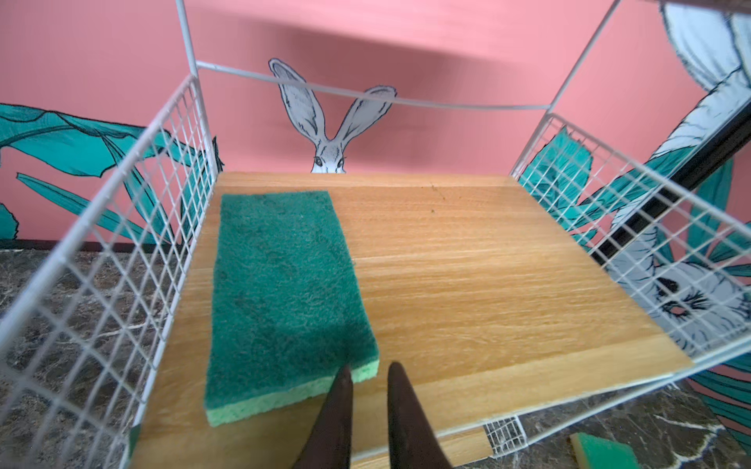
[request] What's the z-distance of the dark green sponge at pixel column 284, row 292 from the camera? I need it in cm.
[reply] 12.6 centimeters.
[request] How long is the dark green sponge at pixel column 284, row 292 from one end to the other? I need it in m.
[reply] 0.117 meters.
